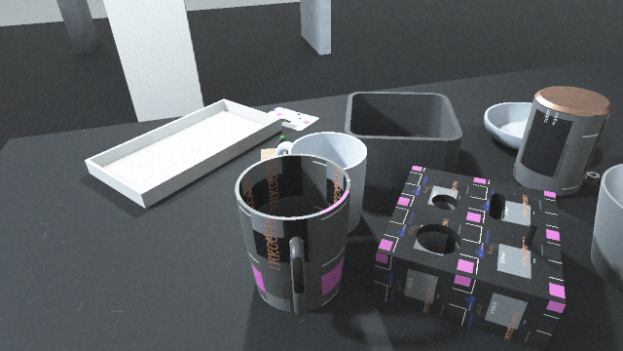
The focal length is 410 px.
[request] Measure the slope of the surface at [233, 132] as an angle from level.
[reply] 0 degrees.
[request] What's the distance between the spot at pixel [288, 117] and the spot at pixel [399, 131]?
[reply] 183 mm.
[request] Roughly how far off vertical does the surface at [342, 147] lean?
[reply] 1 degree.
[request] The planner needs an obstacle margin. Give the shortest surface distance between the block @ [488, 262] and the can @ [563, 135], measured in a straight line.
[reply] 74 mm.
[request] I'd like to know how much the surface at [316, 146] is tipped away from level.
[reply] 89 degrees.
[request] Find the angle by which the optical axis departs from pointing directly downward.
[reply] 56 degrees.
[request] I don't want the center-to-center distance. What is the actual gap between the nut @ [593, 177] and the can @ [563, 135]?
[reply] 14 mm.
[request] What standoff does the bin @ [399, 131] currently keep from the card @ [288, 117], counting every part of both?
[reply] 70 mm.
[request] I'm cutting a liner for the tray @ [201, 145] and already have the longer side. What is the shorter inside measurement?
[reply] 121 mm.
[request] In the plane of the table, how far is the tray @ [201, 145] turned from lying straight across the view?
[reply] 52 degrees.
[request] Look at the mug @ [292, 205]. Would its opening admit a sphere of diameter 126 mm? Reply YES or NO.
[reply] NO.
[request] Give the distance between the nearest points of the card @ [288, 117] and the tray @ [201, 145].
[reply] 8 mm.
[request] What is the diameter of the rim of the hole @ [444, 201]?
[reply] 24 mm.
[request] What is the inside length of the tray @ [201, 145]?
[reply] 235 mm.
